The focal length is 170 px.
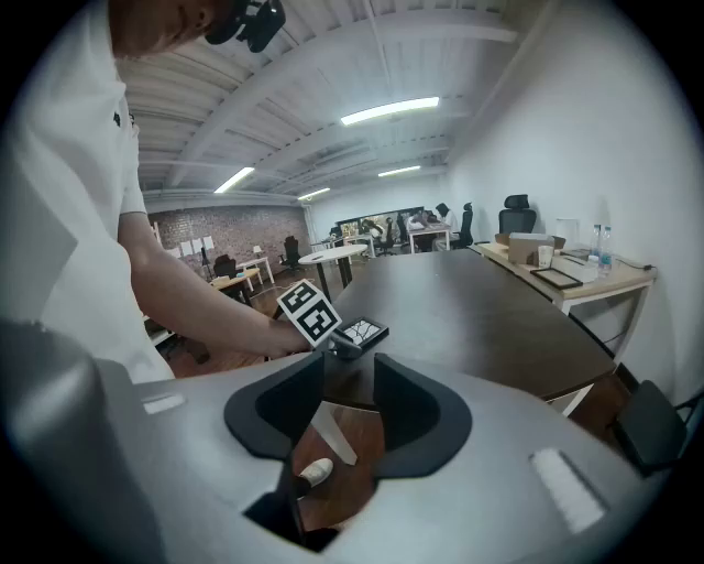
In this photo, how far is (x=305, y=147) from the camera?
8.077 feet

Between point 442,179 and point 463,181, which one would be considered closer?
point 463,181

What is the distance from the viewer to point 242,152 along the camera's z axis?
2.214 meters

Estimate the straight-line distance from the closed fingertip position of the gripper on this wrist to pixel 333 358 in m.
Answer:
0.291

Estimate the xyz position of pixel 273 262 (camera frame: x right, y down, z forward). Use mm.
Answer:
(-2380, -445, 4632)

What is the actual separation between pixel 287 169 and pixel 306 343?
440.3 cm

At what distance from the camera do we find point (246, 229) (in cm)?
383.0

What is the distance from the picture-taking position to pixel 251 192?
3.499m

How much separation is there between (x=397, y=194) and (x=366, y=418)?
5.069m

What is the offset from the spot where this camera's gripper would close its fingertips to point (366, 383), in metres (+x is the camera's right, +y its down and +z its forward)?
(0.032, 0.146, 0.175)

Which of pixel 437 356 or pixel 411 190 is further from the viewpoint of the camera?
pixel 411 190

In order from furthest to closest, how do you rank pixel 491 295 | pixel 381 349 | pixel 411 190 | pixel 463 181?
pixel 411 190 → pixel 463 181 → pixel 491 295 → pixel 381 349

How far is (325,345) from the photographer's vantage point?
0.287 metres

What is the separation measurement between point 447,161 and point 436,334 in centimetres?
491.4

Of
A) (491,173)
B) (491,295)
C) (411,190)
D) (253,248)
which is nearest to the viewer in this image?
(491,295)

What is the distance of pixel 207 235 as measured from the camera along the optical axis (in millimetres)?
2839

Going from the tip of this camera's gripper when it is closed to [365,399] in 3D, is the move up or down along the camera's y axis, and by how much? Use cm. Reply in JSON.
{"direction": "down", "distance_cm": 15.6}

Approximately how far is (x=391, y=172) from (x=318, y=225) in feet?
9.038

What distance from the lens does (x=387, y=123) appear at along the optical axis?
2140mm

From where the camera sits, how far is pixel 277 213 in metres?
4.896

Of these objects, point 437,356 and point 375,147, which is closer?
point 437,356

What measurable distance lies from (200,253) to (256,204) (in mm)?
1998

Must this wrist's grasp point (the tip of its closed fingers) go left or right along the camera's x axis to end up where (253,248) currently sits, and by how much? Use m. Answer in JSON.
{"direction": "left", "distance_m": 2.442}

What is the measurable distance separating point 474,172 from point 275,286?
4655 millimetres

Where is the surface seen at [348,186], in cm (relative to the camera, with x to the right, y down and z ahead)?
(-17.1, -277.9, 470.6)

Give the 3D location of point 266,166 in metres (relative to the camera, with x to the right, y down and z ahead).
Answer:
(-1.765, -2.250, 2.784)

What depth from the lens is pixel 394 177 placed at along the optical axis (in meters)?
4.338
